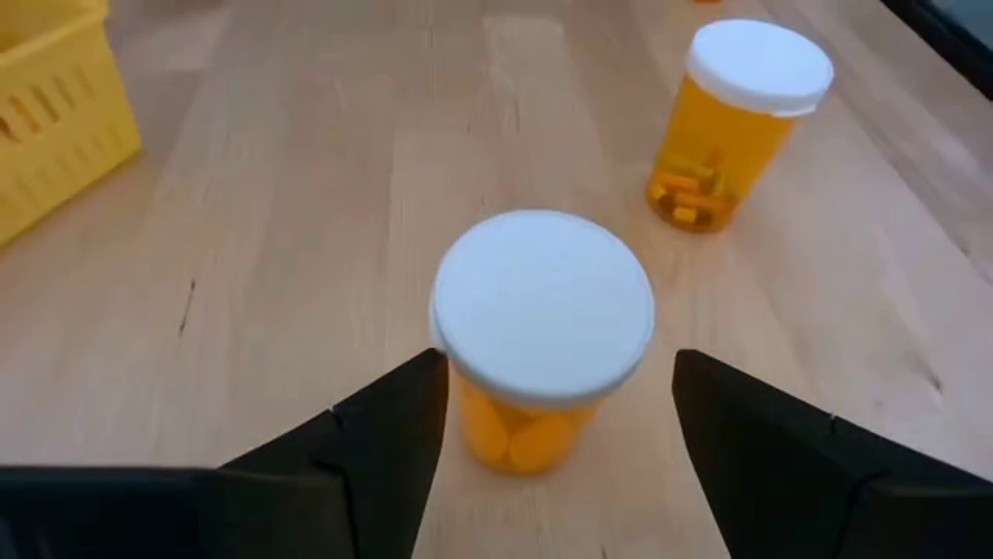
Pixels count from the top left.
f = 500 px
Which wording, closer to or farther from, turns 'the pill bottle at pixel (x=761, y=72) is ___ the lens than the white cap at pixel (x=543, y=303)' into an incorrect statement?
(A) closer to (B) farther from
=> A
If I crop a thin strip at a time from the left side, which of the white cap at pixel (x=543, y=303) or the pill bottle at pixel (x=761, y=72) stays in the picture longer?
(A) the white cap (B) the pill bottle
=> B
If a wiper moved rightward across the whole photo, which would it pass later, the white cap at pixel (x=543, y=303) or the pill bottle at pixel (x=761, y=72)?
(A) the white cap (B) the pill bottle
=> B
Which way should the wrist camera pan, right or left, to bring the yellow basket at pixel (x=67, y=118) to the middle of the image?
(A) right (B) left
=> B
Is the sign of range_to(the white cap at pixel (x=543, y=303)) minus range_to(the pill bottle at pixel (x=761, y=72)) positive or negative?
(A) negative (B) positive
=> A
